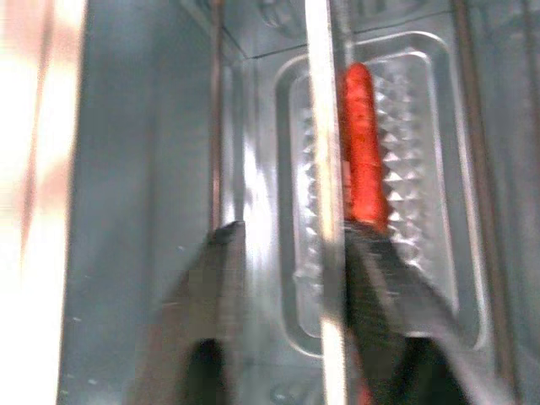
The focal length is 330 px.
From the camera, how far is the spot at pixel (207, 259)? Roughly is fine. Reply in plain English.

It's about 73 mm away.

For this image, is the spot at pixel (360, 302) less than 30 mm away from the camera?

no

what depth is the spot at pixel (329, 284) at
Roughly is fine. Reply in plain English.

Somewhere near 79 mm.

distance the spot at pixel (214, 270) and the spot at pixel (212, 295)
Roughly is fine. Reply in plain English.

The distance is about 7 mm.

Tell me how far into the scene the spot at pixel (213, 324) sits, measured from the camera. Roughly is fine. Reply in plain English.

Depth: 59 mm.

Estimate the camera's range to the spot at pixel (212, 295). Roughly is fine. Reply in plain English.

The depth is 64 mm.

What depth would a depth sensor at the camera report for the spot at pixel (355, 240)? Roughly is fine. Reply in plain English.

77 mm or so.

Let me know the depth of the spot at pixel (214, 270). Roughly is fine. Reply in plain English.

70 mm from the camera.

